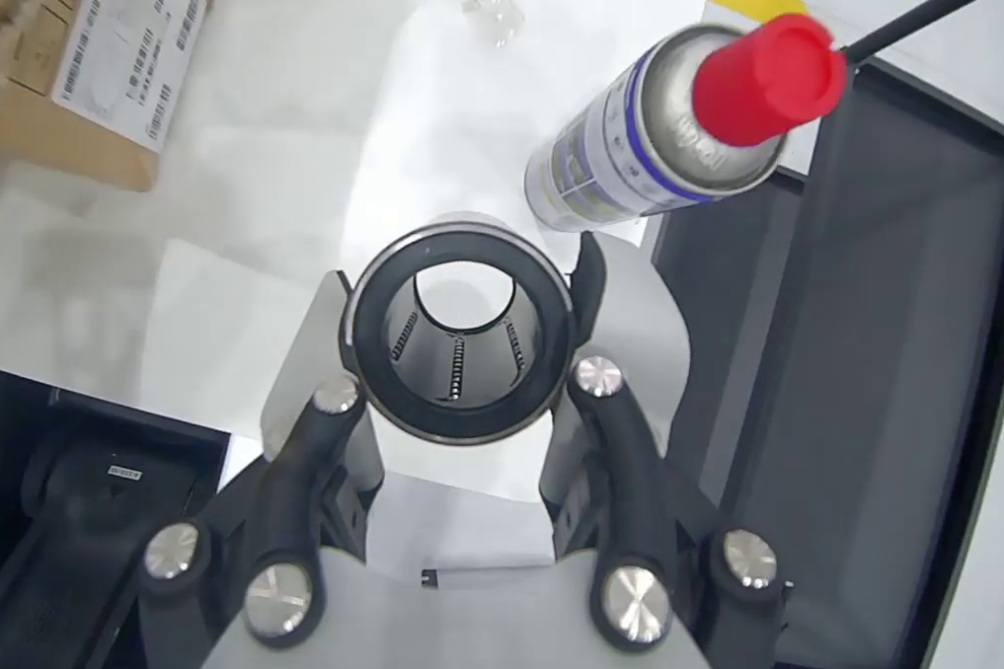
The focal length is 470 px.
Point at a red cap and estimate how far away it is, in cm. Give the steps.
Pixel: (766, 79)
Edge pixels: (743, 35), (791, 130)
Size in pixels = √((791 - 743)² + (130 - 35)²) = 106 px
Physical size ≈ 3.1 cm
Distance from the camera = focal length · physical size / size in pixels = 470 · 3.1 / 106 = 13.7 cm
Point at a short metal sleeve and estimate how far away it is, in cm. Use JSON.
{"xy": [463, 339], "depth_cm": 13.6}
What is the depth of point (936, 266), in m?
0.588
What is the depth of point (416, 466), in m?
0.319
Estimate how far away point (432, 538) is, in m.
0.922
